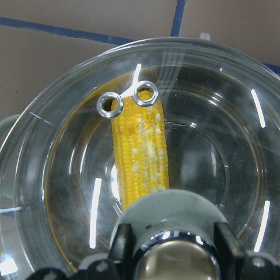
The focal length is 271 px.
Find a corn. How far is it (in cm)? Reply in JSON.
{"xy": [140, 157], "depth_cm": 24.2}
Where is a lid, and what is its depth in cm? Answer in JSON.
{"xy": [244, 146], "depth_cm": 26.2}
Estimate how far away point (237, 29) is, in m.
0.335
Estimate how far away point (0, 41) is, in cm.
34.3
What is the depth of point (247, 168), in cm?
26.7
